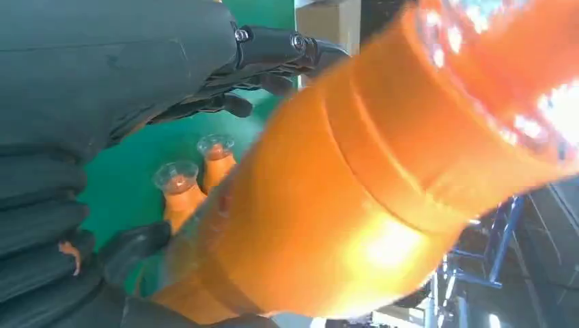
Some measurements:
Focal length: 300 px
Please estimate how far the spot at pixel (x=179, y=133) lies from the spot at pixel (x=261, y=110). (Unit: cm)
roughly 29.4 centimeters

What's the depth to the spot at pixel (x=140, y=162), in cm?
Around 41.3 centimeters.

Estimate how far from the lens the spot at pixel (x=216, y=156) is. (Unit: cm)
It's 51.1 centimeters away.

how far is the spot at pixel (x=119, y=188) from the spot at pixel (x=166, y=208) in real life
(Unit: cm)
Around 8.3 centimeters.

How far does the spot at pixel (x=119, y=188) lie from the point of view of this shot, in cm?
It's about 38.4 centimeters away.

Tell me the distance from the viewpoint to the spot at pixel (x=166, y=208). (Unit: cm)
I'd say 45.0 centimeters.

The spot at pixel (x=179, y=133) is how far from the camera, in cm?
Estimated at 47.9 centimeters.

